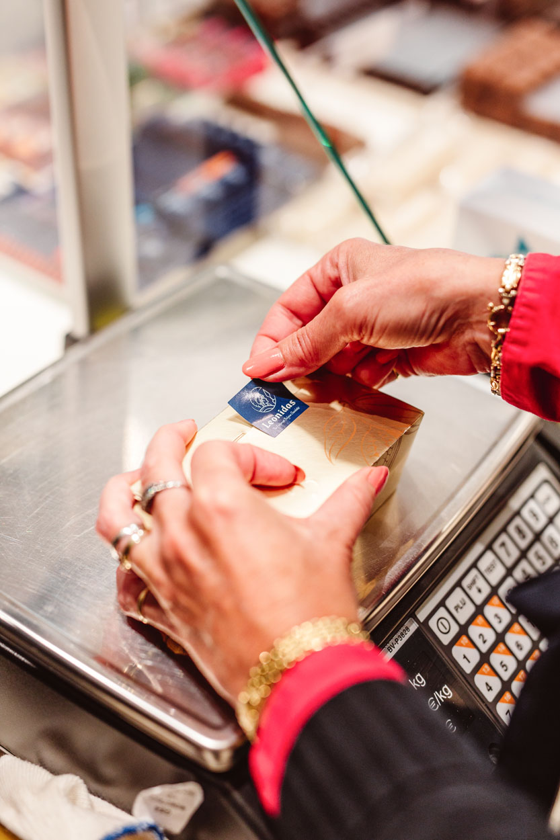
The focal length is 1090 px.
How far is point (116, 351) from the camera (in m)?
0.604
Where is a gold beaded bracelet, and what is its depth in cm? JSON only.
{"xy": [503, 316], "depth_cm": 50.8}
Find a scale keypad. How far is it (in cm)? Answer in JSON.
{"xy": [489, 587], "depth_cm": 53.2}
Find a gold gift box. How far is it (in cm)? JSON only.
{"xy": [327, 439], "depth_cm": 49.4}
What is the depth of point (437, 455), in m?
0.565
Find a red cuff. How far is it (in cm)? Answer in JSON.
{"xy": [304, 705], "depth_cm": 40.1}
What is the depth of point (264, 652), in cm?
40.5
